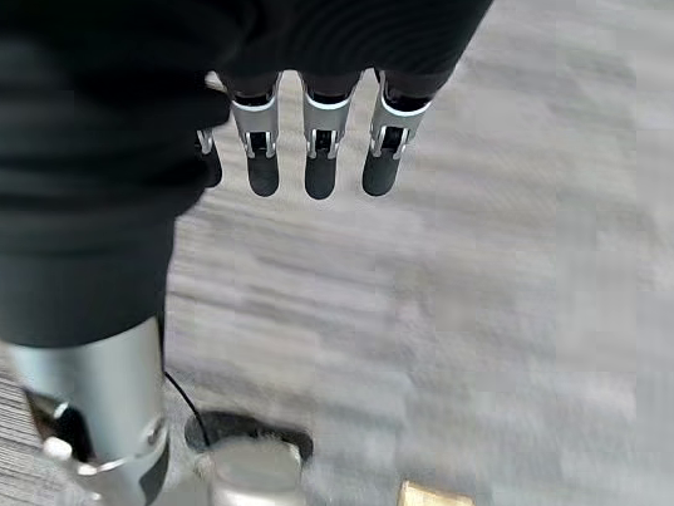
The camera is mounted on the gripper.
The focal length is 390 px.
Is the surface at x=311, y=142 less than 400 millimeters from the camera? Yep
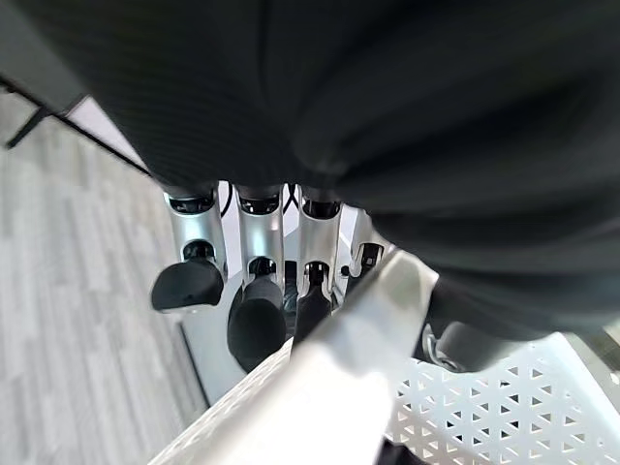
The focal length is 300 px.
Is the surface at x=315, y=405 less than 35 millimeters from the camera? Nope
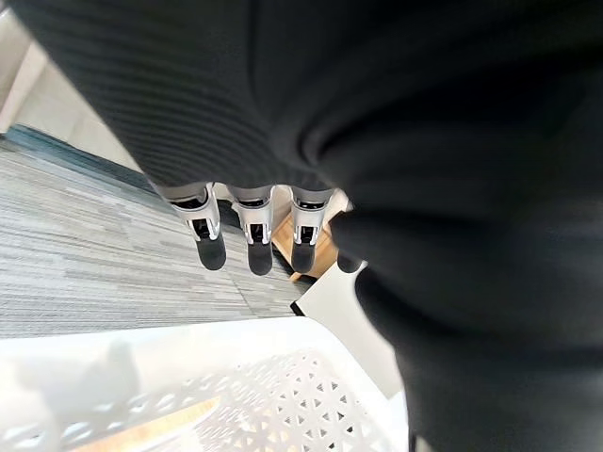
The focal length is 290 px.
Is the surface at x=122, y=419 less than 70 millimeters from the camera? Nope
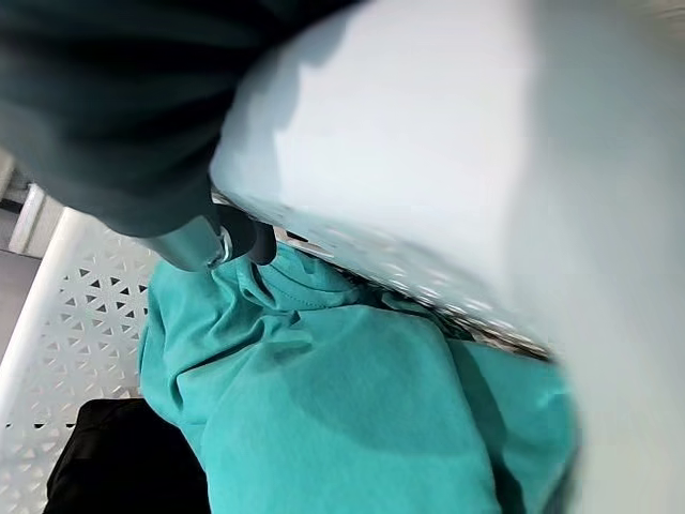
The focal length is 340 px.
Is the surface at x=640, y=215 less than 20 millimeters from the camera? Nope
